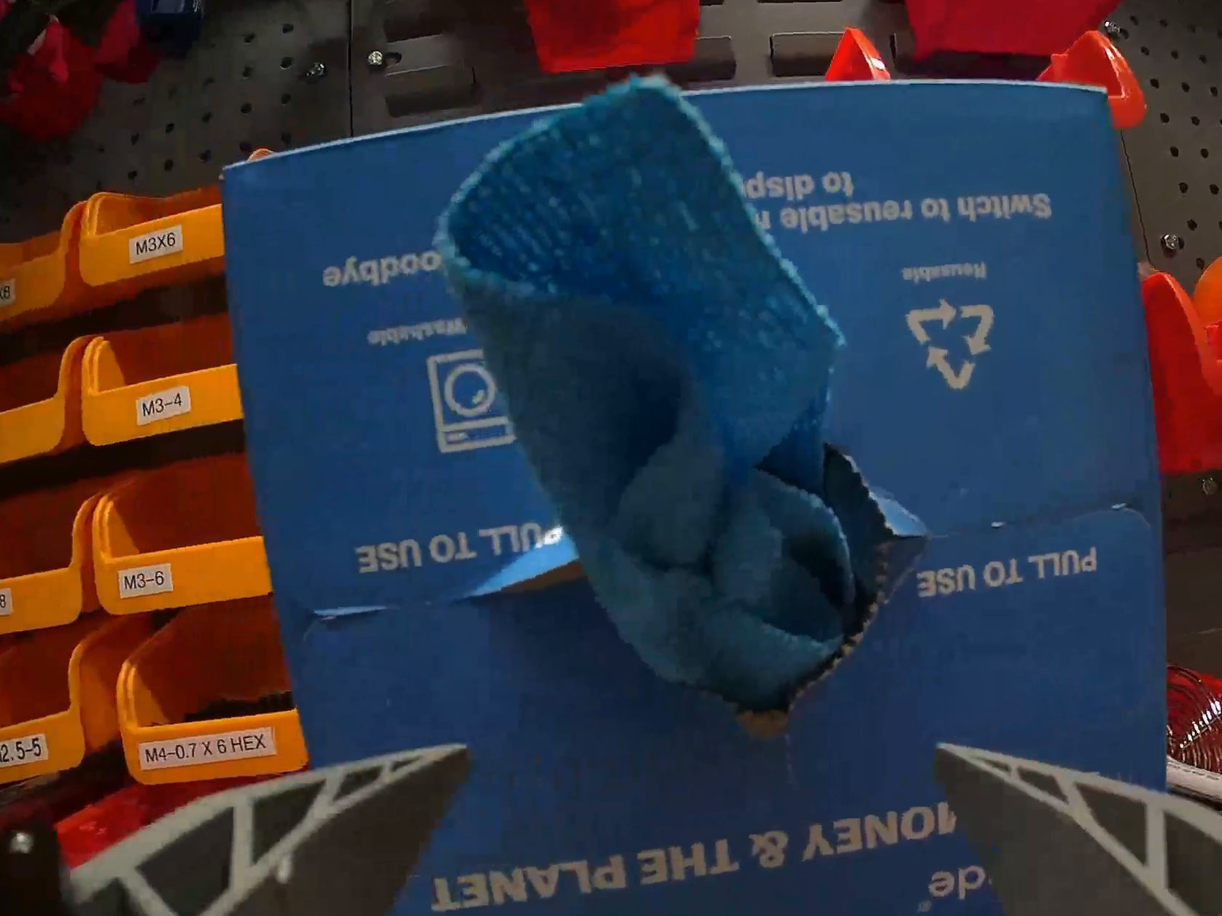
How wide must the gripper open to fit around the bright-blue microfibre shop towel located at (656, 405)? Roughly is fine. around 45 millimeters
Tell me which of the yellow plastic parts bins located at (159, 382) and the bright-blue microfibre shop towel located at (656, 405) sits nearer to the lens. the bright-blue microfibre shop towel
